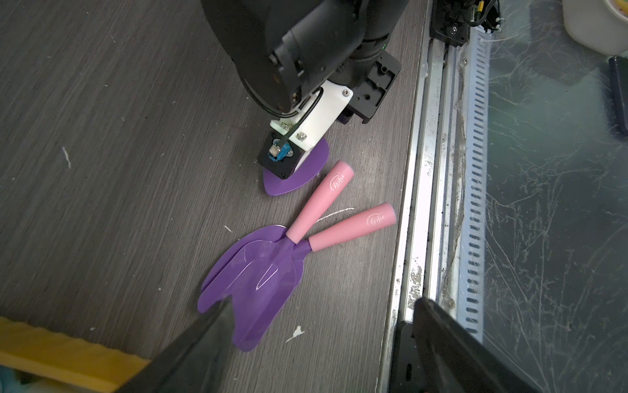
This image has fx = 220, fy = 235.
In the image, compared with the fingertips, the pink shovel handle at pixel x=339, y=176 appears higher.
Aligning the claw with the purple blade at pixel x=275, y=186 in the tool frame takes 0.05m left and 0.02m down.
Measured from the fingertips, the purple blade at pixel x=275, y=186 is 0.17m away.
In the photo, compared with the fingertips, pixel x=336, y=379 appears lower.
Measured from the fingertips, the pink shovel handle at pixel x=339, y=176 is 0.16m away.
